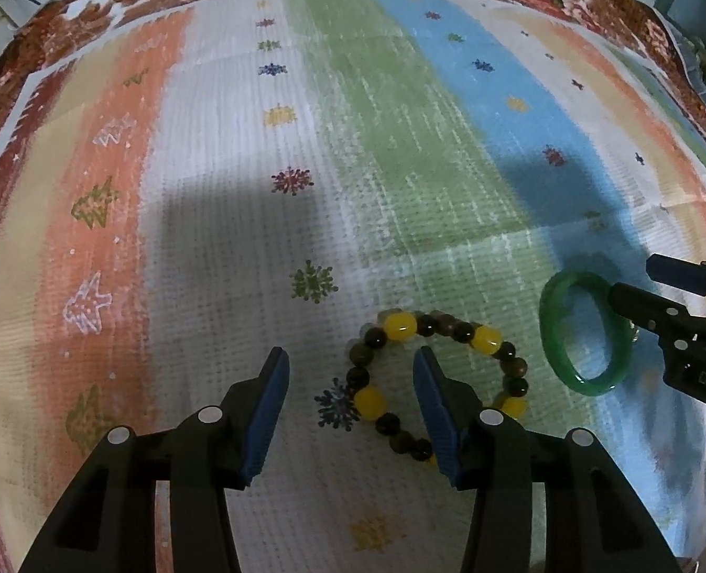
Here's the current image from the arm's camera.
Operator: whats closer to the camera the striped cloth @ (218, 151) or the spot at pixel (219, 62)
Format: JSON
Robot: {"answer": "striped cloth @ (218, 151)"}
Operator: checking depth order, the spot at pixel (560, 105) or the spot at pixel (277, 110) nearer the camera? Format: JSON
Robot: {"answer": "spot at pixel (277, 110)"}
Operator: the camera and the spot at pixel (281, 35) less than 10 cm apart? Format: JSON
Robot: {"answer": false}
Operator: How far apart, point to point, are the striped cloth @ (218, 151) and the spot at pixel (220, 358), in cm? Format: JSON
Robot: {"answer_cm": 12.3}
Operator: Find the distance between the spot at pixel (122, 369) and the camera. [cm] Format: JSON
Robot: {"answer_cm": 12.4}
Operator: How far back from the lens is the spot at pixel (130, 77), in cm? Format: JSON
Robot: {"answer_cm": 20.2}
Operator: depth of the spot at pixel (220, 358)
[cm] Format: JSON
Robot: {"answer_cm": 13.1}
